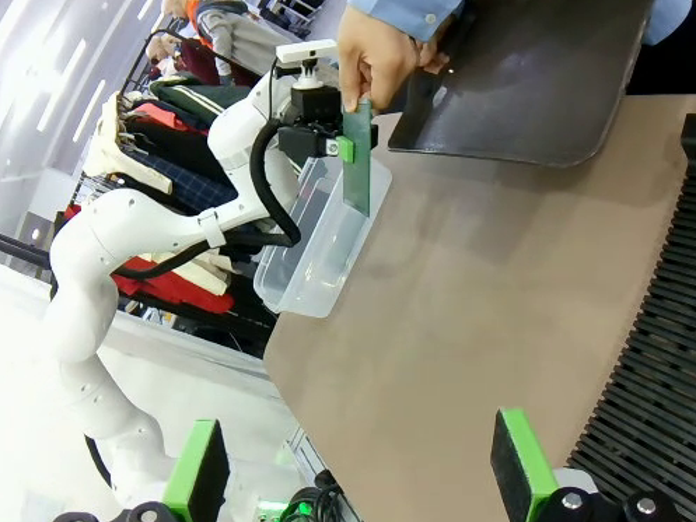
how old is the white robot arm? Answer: Can't tell its age from the photo.
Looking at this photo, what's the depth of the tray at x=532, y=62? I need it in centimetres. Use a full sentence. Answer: Along the camera's viewing axis, the tray at x=532, y=62 is 56.6 centimeters out.
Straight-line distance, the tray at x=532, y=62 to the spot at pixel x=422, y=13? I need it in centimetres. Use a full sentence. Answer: The straight-line distance between the tray at x=532, y=62 and the spot at pixel x=422, y=13 is 18.0 centimeters.
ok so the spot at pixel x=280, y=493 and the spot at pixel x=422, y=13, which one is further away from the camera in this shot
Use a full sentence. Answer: Of the pair the spot at pixel x=280, y=493 and the spot at pixel x=422, y=13, the one farther out is the spot at pixel x=280, y=493.
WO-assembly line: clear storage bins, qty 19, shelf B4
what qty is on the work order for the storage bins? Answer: 19 bins
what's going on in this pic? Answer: A white robot arm holds its gripper by a flat green piece that a person's hand is also holding over a clear plastic bin, with a brown table, a dark tray and a rack of clothes around it.
